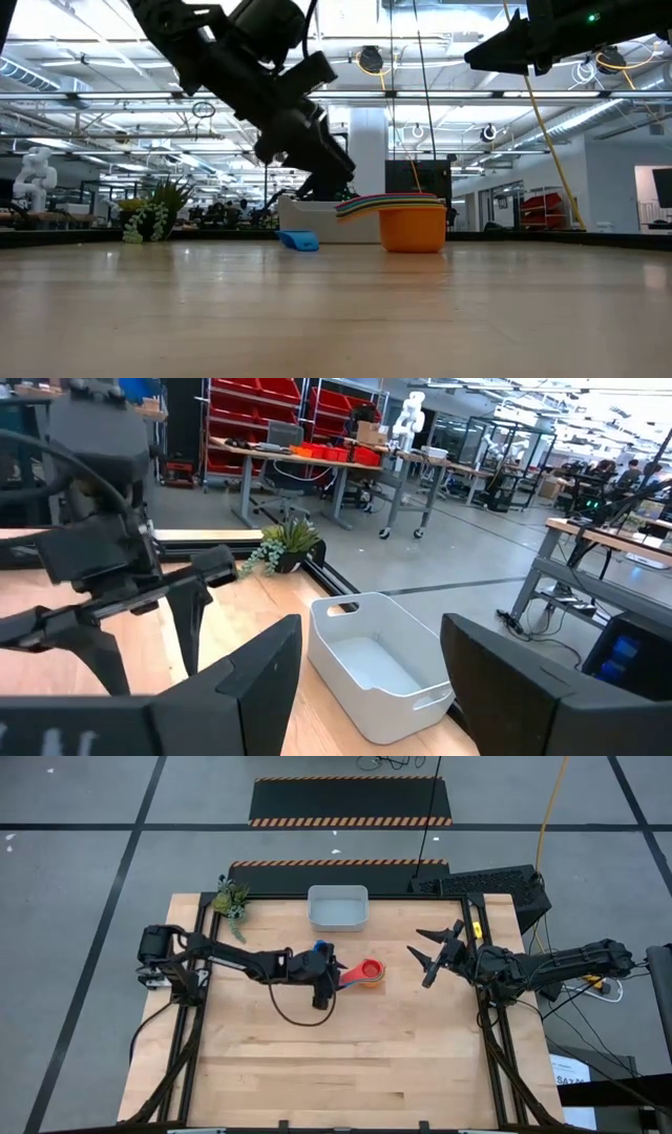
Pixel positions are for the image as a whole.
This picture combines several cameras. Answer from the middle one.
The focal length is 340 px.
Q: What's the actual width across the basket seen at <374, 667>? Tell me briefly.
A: 152mm or so.
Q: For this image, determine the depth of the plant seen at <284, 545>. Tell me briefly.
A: 669mm from the camera.
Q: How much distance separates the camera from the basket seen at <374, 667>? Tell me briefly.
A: I'd say 486mm.
